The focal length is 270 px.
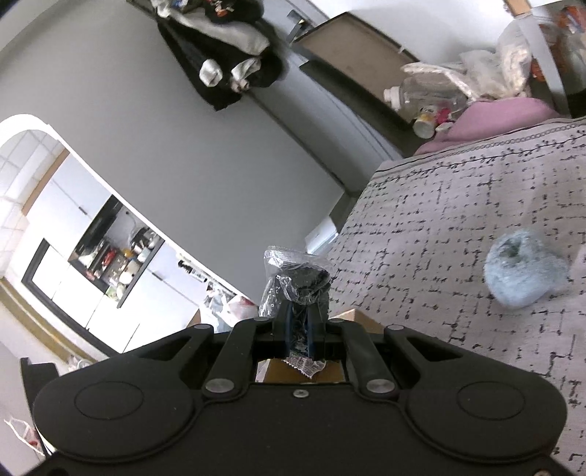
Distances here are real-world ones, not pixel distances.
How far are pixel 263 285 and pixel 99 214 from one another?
1.915m

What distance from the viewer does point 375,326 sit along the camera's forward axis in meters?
0.300

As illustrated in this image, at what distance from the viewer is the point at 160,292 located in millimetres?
2310

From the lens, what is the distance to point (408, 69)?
537 millimetres

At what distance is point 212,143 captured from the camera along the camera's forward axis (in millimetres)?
1357

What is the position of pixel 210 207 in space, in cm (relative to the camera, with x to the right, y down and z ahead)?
(-46.9, -17.8, 136.7)

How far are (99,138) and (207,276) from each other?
3.427 feet

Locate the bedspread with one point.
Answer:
[438, 226]

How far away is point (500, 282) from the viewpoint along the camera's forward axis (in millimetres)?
214

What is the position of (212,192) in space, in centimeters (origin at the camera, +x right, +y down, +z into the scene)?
(-46.1, -25.8, 137.2)

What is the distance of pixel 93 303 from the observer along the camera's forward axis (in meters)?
2.293

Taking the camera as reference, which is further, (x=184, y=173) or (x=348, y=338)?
(x=184, y=173)

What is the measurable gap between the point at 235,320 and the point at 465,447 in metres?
1.503

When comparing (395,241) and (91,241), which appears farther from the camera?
(91,241)

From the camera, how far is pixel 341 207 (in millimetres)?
1747

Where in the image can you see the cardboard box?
[352,316]

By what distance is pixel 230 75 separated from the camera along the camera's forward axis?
105.8 cm

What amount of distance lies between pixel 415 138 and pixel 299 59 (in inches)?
29.01

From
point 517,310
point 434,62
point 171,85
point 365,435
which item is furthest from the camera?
point 171,85
